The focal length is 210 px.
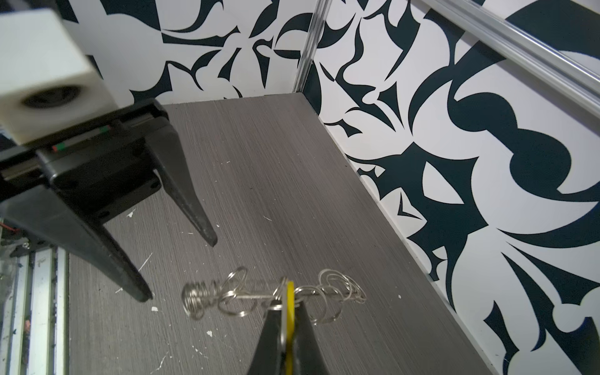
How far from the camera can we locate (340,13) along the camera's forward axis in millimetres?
636

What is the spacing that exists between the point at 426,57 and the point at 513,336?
592 millimetres

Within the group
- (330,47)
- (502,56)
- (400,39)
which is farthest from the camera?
(330,47)

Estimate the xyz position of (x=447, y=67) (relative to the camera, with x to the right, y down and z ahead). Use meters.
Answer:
(0.340, -0.241, 0.442)

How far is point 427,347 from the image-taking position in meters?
0.452

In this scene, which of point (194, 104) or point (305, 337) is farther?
point (194, 104)

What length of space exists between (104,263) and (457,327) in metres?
0.682

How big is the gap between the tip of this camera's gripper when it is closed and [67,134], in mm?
155

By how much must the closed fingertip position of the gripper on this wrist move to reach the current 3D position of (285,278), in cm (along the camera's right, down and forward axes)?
(-0.1, 12.8, 35.8)

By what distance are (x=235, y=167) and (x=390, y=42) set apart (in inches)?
19.68

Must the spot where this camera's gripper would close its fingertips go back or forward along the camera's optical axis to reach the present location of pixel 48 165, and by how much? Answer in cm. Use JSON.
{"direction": "forward", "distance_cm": 2.0}

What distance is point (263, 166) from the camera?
1.960ft

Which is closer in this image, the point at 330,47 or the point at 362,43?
the point at 362,43

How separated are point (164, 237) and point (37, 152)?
1.174 feet

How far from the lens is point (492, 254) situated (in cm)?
44.7

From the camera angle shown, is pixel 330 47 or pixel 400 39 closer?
pixel 400 39

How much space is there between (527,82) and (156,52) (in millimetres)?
819

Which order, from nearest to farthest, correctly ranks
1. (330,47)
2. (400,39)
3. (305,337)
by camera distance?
(305,337) < (400,39) < (330,47)

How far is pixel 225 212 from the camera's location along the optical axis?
0.497 m

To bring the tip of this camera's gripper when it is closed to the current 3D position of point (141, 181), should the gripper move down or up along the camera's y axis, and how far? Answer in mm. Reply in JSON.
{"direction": "up", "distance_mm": 57}

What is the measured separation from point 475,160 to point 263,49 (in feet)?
2.186

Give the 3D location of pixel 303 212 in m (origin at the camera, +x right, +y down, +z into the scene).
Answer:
(0.044, 0.056, 0.551)

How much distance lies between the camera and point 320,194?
598 mm

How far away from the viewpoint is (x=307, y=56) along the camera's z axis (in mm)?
777

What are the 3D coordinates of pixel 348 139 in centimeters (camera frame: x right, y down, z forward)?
(21.3, -16.1, 72.1)

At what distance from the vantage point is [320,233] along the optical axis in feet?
1.743

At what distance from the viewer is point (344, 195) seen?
61.8 cm
